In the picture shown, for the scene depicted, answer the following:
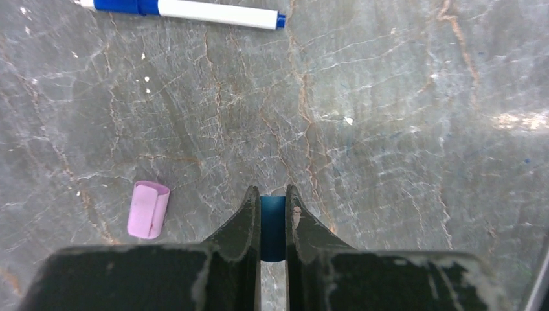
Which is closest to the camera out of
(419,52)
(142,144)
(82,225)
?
(419,52)

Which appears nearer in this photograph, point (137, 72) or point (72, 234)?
point (137, 72)

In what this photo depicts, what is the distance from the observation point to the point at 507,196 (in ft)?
0.660

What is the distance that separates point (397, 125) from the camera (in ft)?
0.605

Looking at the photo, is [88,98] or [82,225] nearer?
[88,98]

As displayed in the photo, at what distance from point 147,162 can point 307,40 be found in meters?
0.134

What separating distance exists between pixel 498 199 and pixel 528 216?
0.029m

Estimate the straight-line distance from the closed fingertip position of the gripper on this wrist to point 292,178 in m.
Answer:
0.050

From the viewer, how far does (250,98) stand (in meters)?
0.179

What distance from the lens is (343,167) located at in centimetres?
19.5

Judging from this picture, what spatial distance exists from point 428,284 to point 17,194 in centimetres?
26.9

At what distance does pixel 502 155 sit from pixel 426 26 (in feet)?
0.345

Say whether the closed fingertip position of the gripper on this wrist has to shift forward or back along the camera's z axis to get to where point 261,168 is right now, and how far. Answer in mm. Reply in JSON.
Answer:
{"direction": "forward", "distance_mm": 46}

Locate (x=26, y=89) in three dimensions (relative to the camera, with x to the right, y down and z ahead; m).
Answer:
(-0.162, -0.043, 0.178)

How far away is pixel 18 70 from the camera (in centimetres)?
17.5

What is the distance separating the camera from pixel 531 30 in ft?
0.541

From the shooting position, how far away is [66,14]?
0.537 feet

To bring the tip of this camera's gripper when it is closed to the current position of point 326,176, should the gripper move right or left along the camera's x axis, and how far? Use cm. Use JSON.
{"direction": "right", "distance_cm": 3.5}

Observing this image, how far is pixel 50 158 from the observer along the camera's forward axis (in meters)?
0.194

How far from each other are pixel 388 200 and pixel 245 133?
11.3cm

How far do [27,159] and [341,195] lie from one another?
0.731 feet

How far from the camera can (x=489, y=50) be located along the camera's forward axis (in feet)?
0.554

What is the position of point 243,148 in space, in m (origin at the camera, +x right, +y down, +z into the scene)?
(-0.024, -0.006, 0.190)

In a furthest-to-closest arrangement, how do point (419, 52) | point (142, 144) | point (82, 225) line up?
point (82, 225), point (142, 144), point (419, 52)

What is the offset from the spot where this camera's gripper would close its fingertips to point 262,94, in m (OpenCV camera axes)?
(-0.008, -0.058, 0.029)

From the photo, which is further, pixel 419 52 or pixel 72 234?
pixel 72 234

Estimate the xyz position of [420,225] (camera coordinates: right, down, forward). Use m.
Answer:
(0.106, 0.052, 0.209)
